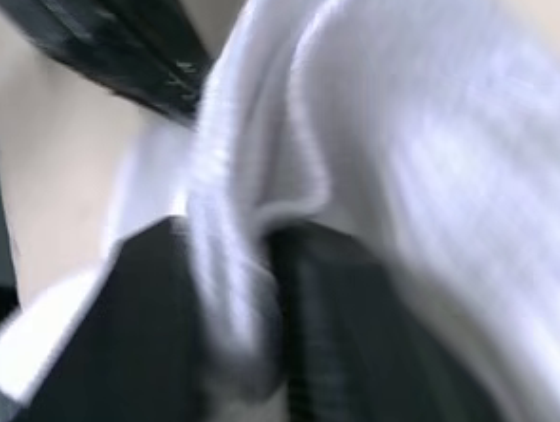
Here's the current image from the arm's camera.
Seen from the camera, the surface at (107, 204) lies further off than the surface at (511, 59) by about 5.4 cm.
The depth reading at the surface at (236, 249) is 8.0 cm.
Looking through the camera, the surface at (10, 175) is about 19.8 cm away.
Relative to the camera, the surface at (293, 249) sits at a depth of 8.0 cm.
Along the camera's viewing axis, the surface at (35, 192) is 18.9 cm out.
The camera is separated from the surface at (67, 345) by 6.9 cm.
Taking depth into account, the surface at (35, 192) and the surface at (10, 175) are 1.4 cm apart.
